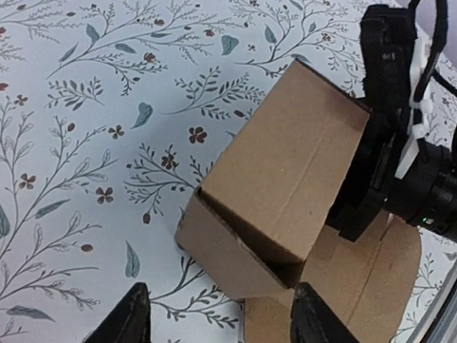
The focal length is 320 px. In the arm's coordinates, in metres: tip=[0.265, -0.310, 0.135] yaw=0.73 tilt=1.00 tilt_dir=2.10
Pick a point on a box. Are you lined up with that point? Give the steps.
Box: pixel (252, 223)
Spot straight below the gripper: (166, 303)
Gap right in the picture ~ 0.022 m
Gap up in the picture ~ 0.034 m
Picture right, in the arm's axes = (cos(yaw), sin(yaw)) = (cos(0.73), sin(0.73)) = (0.745, 0.667)
Picture up, in the arm's axes = (-sin(yaw), cos(yaw)) = (-0.667, 0.745)
Move = gap right * picture right + gap up * picture up = 0.022 * (0.745, 0.667) + 0.034 * (-0.667, 0.745) = (-0.006, 0.040) m
Target = tip + move = (0.265, -0.310) + (-0.006, 0.040) = (0.259, -0.270) m
Length of the move = sqrt((-0.006)**2 + 0.040**2) = 0.040 m
Lined up (within 0.02 m)? 0.040 >= 0.02, so no
